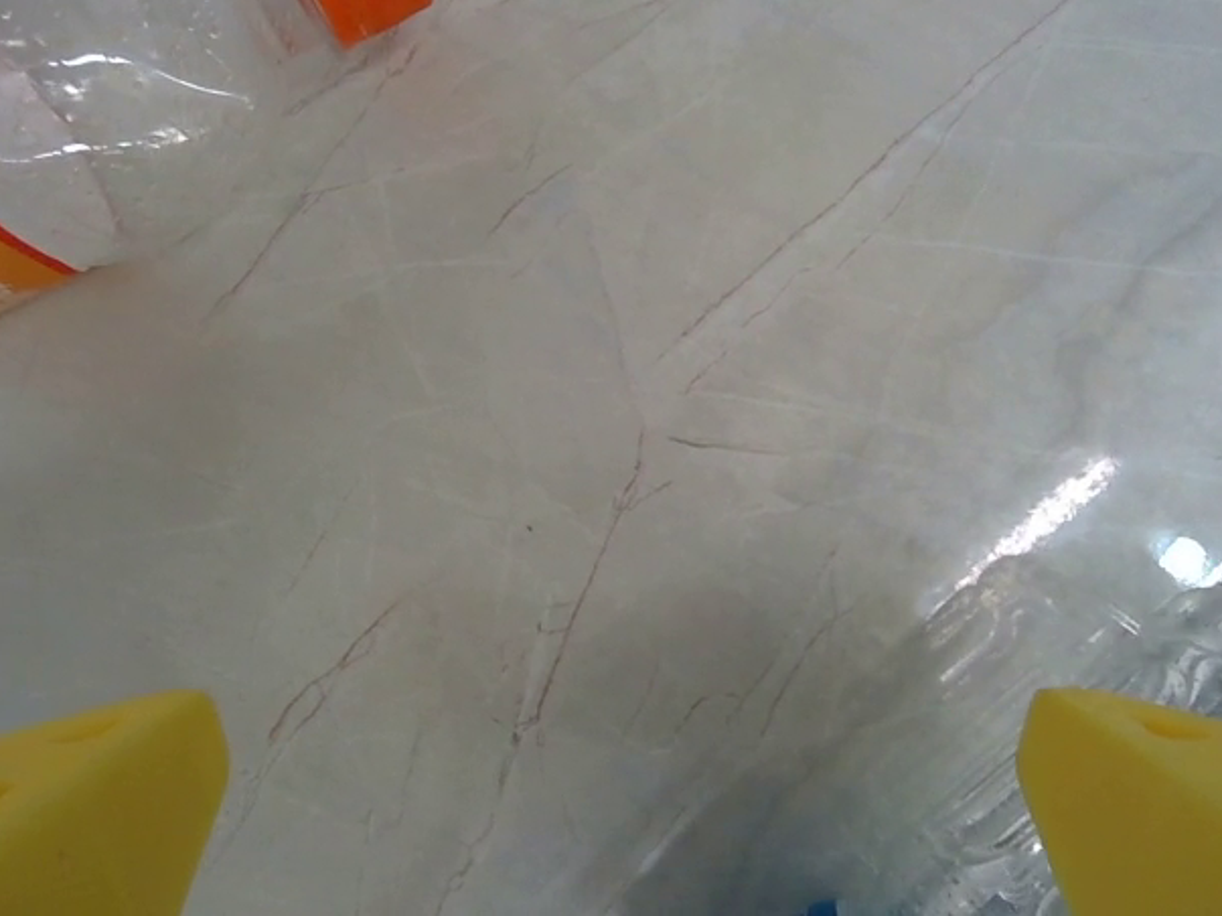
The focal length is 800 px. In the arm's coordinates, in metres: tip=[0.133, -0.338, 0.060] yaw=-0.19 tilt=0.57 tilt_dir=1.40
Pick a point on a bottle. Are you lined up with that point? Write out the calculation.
Bottle: at (142, 65)
Spot straight below the gripper: (622, 668)
Offset right in the image ~ -0.088 m
Offset up in the image ~ 0.109 m
Image right, in the arm's axes = (cos(yaw), sin(yaw)) = (cos(-0.19), sin(-0.19)) = (0.982, -0.189)
Image up, in the arm's axes = (-sin(yaw), cos(yaw)) = (0.189, 0.982)
Move = offset right * image right + offset up * image up = -0.088 * (0.982, -0.189) + 0.109 * (0.189, 0.982) = (-0.066, 0.124) m
New position = tip + move = (0.133, -0.338) + (-0.066, 0.124) = (0.067, -0.214) m
Distance to move = sqrt((-0.066)**2 + 0.124**2) = 0.140 m
Lined up (within 0.02 m)? 0.140 >= 0.02, so no
